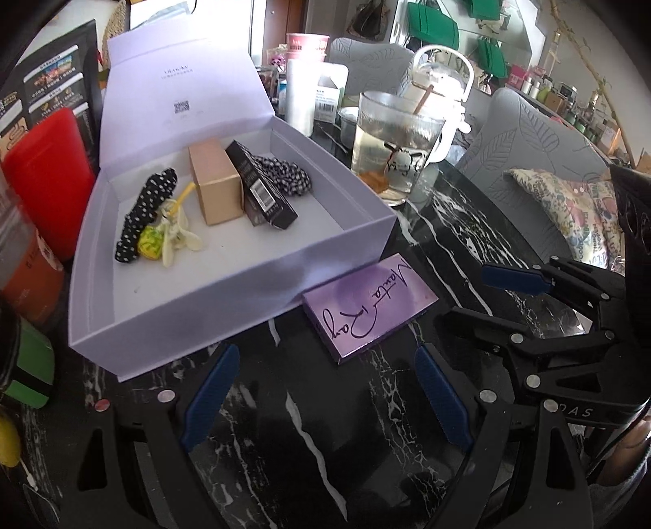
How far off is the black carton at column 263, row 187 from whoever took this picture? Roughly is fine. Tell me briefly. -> It's 20 cm away.
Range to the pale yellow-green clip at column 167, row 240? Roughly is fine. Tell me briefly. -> Depth: 17 cm.
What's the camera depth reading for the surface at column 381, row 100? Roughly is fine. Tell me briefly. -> 21 cm or so.
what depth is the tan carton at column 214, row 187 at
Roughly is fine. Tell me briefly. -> Its depth is about 18 cm.
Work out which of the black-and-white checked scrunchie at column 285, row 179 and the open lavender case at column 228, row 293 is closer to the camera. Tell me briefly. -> The open lavender case is in front.
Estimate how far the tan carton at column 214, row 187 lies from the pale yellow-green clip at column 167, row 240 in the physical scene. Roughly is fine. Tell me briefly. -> roughly 6 cm
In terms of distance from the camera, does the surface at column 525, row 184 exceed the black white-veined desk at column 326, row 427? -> yes
